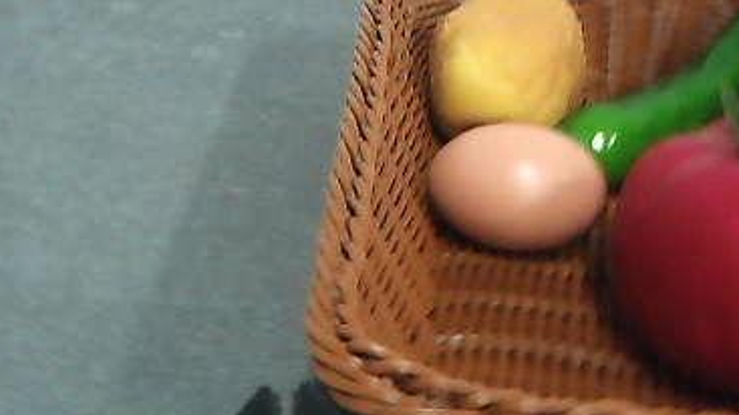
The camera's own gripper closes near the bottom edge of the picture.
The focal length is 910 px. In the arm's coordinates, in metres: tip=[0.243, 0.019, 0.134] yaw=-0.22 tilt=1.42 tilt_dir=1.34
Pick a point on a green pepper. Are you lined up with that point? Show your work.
Green pepper: at (685, 91)
Where the gripper would land, going straight down: below the picture
Offset right in the picture ≈ 0.161 m
Offset up in the picture ≈ 0.244 m
Picture right, in the arm's axes = (cos(yaw), sin(yaw)) = (cos(-0.22), sin(-0.22)) = (0.976, -0.218)
Picture up, in the arm's axes = (-sin(yaw), cos(yaw)) = (0.218, 0.976)
Move = offset right * picture right + offset up * picture up = 0.161 * (0.976, -0.218) + 0.244 * (0.218, 0.976) = (0.210, 0.203) m
Target = tip + move = (0.243, 0.019) + (0.210, 0.203) = (0.453, 0.222) m
Distance to move = sqrt(0.210^2 + 0.203^2) = 0.292 m
Lined up (within 0.02 m)? 0.292 >= 0.02, so no
